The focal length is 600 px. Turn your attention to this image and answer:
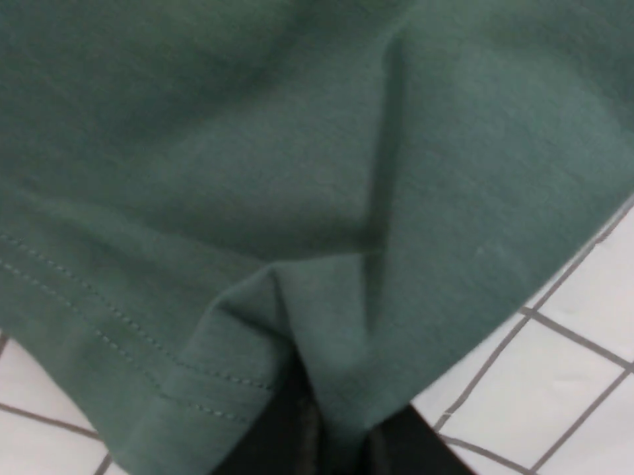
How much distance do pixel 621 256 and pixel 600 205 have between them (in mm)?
27

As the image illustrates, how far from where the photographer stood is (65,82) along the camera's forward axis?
0.445ft

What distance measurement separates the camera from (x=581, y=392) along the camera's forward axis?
0.581ft

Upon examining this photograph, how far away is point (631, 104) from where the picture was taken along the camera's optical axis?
136 millimetres

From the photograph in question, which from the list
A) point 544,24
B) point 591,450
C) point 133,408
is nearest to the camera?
point 544,24

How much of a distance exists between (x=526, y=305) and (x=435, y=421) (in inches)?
1.77

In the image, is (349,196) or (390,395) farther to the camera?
(349,196)

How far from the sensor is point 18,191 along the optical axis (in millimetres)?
145

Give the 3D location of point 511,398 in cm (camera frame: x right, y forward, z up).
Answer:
(5.8, 17.6, -4.8)

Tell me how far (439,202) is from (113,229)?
0.258ft

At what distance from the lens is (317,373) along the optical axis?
0.10 m

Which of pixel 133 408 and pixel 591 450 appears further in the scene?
pixel 591 450

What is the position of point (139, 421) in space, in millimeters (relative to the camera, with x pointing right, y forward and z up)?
(-47, 159, -49)

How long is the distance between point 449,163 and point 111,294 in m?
0.09

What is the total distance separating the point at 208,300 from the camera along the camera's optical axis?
0.15 m

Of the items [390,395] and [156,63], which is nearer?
[390,395]

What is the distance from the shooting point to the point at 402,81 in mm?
134

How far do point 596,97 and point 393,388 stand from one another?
0.08m

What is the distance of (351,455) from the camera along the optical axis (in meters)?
0.09

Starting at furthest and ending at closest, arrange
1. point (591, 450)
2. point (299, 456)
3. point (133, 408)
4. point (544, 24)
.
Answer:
1. point (591, 450)
2. point (133, 408)
3. point (544, 24)
4. point (299, 456)

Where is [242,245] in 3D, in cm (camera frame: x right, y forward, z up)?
(-1.8, 14.7, -0.2)

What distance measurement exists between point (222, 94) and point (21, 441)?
11.4 centimetres

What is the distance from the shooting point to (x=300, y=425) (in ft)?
0.28
